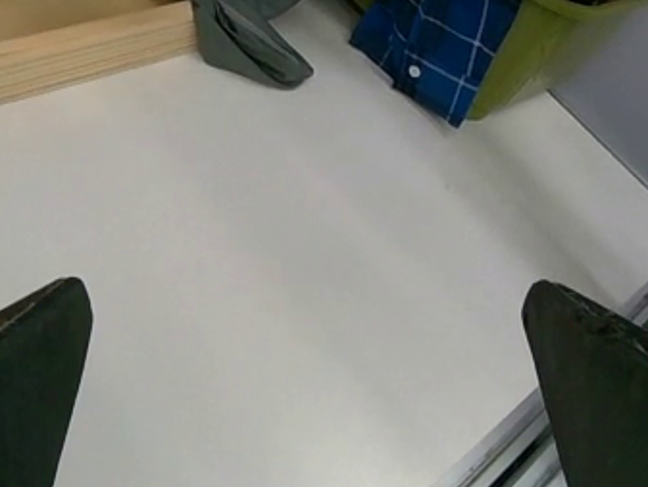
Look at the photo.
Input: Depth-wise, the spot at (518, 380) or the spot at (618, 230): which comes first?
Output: spot at (518, 380)
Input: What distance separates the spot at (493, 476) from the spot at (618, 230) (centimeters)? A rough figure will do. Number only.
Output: 33
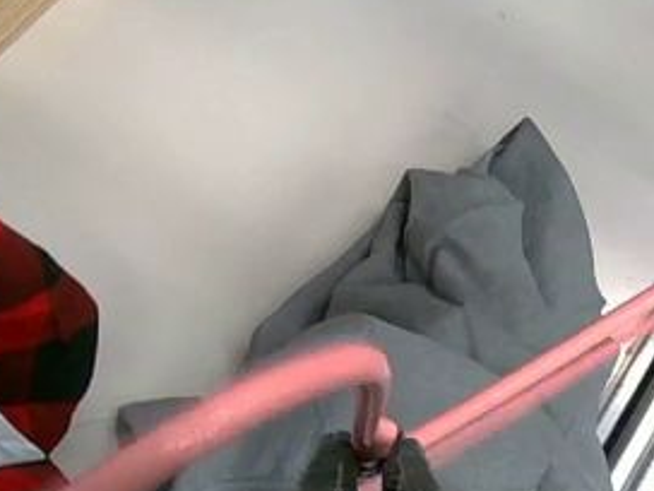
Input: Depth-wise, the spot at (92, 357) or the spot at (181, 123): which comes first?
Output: spot at (92, 357)
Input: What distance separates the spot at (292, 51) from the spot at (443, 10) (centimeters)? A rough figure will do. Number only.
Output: 11
